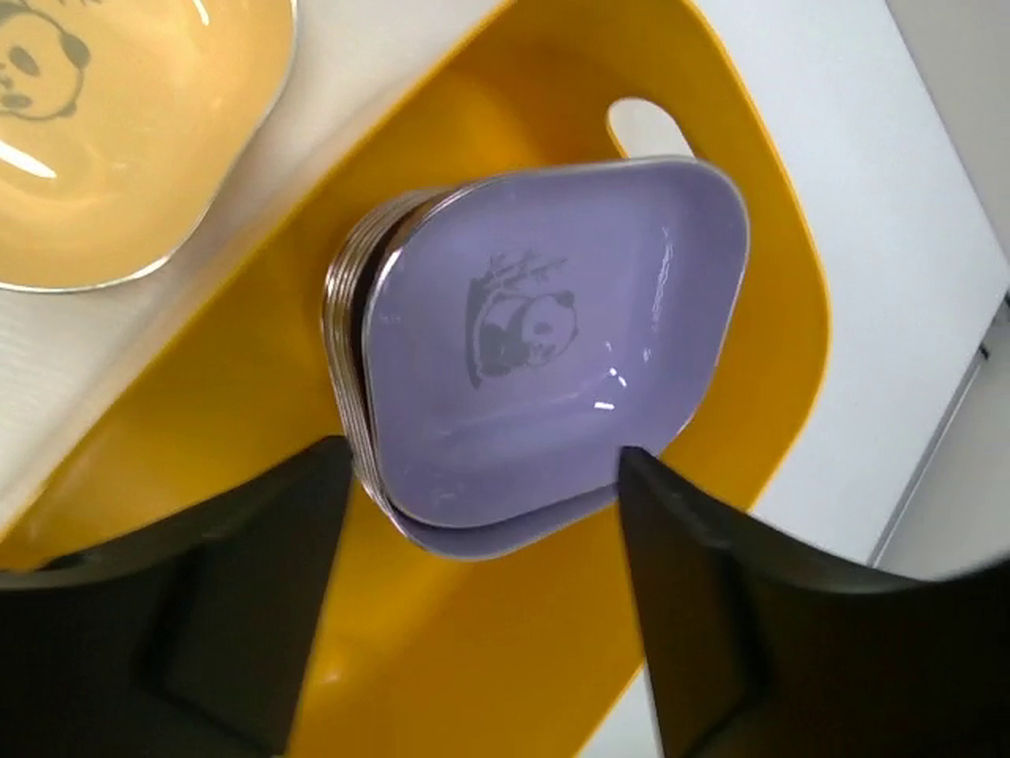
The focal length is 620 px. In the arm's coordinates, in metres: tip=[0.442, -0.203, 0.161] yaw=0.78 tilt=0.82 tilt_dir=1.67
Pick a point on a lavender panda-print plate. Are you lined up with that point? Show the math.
Lavender panda-print plate: at (548, 315)
Spot straight below the gripper: (366, 384)
Gap right in the image ≈ 0.081 m
Gap up in the image ≈ 0.015 m
Image right, in the arm's axes = (cos(yaw), sin(yaw)) = (cos(0.78), sin(0.78)) = (0.711, 0.703)
Image up, in the arm's axes = (-sin(yaw), cos(yaw)) = (-0.703, 0.711)
Move = gap right · image right + gap up · image up = 0.081 · (0.711, 0.703) + 0.015 · (-0.703, 0.711) = (0.047, 0.068) m
Target = tip + move = (0.442, -0.203) + (0.047, 0.068) = (0.489, -0.135) m
Distance to move = √(0.047² + 0.068²) = 0.083 m
Lined up (within 0.02 m)? 0.083 ≥ 0.02, so no
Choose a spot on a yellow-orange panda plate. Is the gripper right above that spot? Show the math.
Yellow-orange panda plate: at (134, 101)
Spot straight below the gripper: (366, 384)
Gap right in the image ≈ -0.051 m
Gap up in the image ≈ 0.092 m
Image right, in the arm's axes = (cos(yaw), sin(yaw)) = (cos(0.78), sin(0.78)) = (0.711, 0.703)
Image up, in the arm's axes = (-sin(yaw), cos(yaw)) = (-0.703, 0.711)
Move = gap right · image right + gap up · image up = -0.051 · (0.711, 0.703) + 0.092 · (-0.703, 0.711) = (-0.101, 0.030) m
Target = tip + move = (0.442, -0.203) + (-0.101, 0.030) = (0.341, -0.173) m
Distance to move = √((-0.101)² + 0.030²) = 0.105 m
Lined up (within 0.02 m)? 0.105 ≥ 0.02, so no
